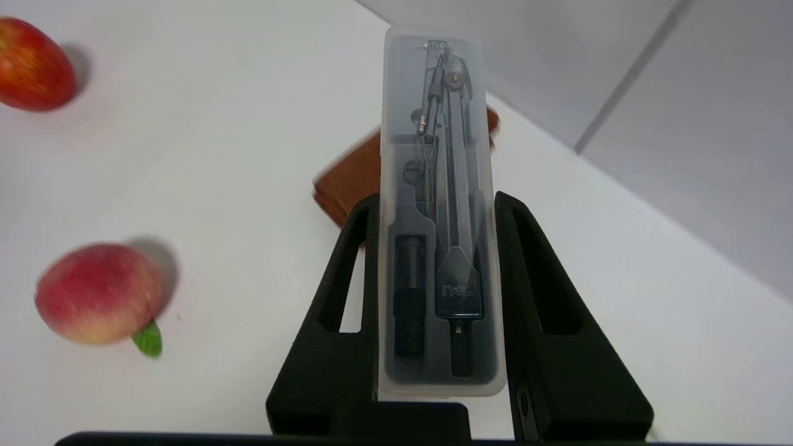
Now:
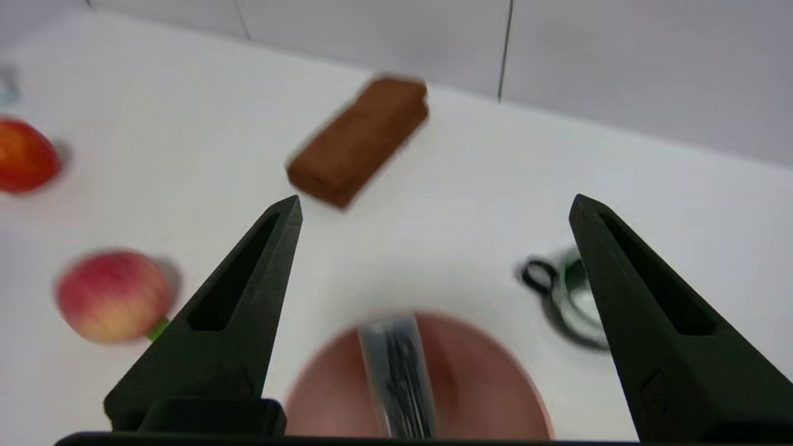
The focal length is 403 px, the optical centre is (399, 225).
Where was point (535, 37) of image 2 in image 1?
[650, 112]
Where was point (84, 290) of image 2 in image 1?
[64, 301]
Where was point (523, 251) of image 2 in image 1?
hidden
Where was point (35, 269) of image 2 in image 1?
[30, 213]
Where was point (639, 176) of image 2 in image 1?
[696, 305]
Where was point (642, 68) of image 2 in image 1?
[761, 197]
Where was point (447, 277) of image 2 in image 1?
hidden
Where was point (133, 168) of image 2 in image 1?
[153, 110]
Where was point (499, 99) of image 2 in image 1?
[577, 153]
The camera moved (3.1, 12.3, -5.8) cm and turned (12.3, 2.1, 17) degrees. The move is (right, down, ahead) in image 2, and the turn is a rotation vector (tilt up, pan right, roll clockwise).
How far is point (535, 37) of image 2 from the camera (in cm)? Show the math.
Same point in image 1: (650, 112)
Lens distortion: small
With the camera's turn undone = (650, 112) rotated by (-12.3, -2.1, -17) degrees = (590, 141)
Disparity in y = 141 − 37 = 104 px
Pixels from centre = 141 − 225 = -84 px
Depth = (focal length × move down − pixels from centre × move ahead) ÷ disparity = (403 × 12.3 − (-84) × (-5.8)) ÷ 104 = (4956.9 − 487.2) ÷ 104 = 4469.7 ÷ 104 = 43.0 cm
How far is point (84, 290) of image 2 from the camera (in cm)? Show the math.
Same point in image 1: (64, 301)
Lens distortion: small
With the camera's turn undone = (64, 301) rotated by (-12.3, -2.1, -17) degrees = (59, 512)
Disparity in y = 512 − 290 = 222 px
Pixels from centre = 512 − 225 = 287 px
Depth = (focal length × move down − pixels from centre × move ahead) ÷ disparity = (403 × 12.3 − 287 × (-5.8)) ÷ 222 = (4956.9 − (-1664.6)) ÷ 222 = 6621.5 ÷ 222 = 29.8 cm
